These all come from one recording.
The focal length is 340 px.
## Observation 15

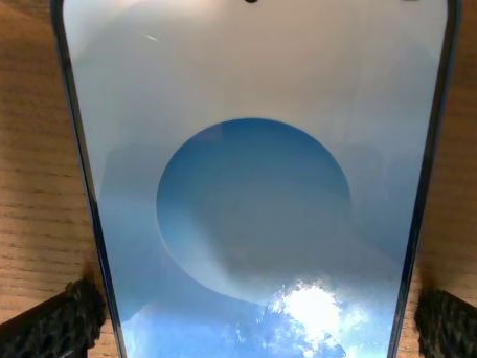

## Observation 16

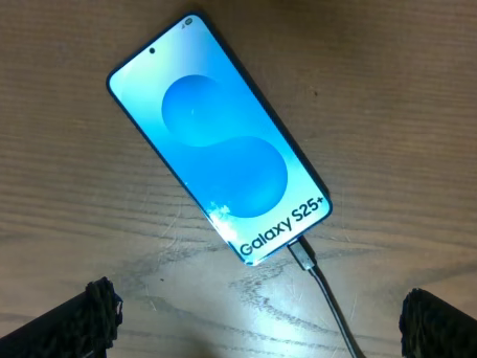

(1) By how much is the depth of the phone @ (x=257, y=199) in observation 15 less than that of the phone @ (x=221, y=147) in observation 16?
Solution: 14.6 cm
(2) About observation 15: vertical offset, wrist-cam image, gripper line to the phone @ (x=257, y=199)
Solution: 3.7 cm up
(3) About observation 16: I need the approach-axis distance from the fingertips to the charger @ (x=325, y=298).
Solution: 12.3 cm
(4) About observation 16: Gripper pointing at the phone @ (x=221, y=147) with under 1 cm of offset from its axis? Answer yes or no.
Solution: no
